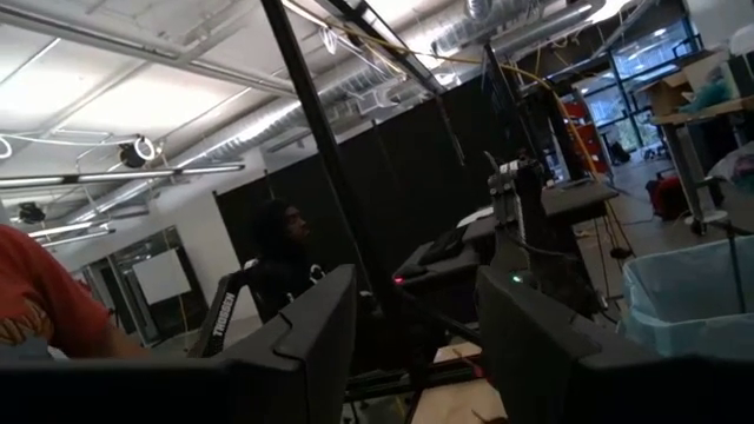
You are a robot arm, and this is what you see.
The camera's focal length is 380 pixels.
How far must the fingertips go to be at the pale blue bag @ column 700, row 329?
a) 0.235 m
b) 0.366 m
b
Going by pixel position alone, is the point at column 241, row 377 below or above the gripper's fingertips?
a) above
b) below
b
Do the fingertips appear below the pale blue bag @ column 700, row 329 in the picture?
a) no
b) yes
a
